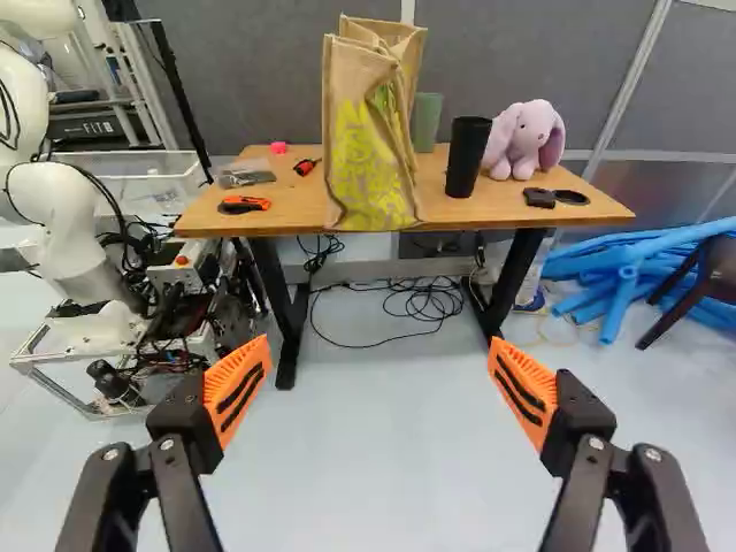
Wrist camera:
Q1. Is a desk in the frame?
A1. Yes

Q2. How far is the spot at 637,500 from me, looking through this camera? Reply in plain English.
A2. 9.7 cm or so.

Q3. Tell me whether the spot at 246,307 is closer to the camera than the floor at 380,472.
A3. No

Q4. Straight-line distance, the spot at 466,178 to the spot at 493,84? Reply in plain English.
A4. Roughly 66.2 cm in a straight line.

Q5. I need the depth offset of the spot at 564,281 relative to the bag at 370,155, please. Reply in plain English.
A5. My estimate is 99.7 cm.

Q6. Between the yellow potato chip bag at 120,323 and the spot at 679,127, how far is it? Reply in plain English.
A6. I can't see the yellow potato chip bag here.

